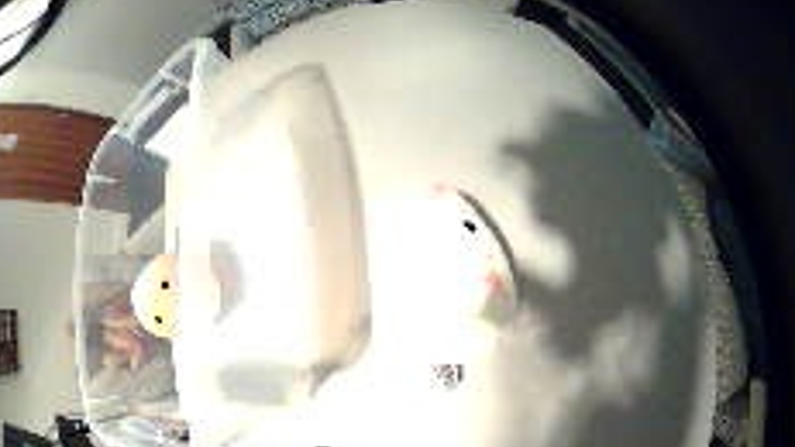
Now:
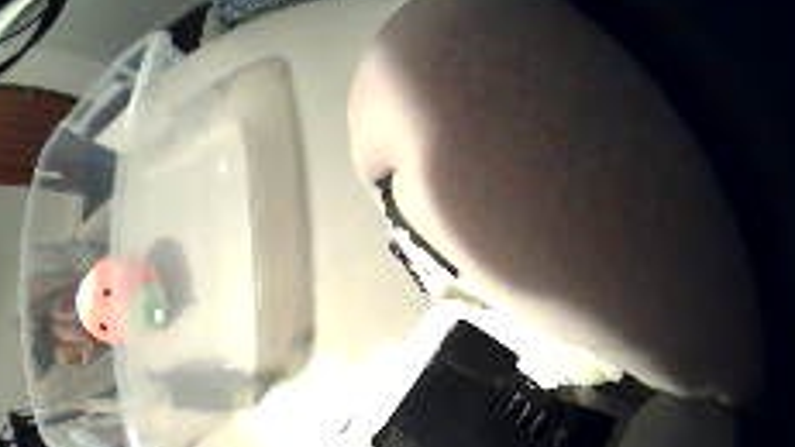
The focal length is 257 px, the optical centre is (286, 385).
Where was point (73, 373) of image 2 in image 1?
[124, 375]
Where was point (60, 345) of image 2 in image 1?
[110, 351]
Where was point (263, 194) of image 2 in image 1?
[311, 197]
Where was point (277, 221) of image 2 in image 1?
[326, 222]
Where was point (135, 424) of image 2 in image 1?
[190, 413]
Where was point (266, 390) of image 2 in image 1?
[321, 383]
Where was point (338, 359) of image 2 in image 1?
[393, 355]
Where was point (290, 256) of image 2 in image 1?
[341, 255]
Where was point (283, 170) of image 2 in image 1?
[329, 173]
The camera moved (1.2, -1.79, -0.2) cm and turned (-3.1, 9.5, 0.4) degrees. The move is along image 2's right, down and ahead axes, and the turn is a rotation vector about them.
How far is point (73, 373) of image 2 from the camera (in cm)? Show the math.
In image 1: (124, 375)
Lens distortion: too large to triangulate
Depth: about 31.4 cm
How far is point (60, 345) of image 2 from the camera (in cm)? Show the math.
In image 1: (110, 351)
Lens distortion: too large to triangulate
Depth: about 29.5 cm
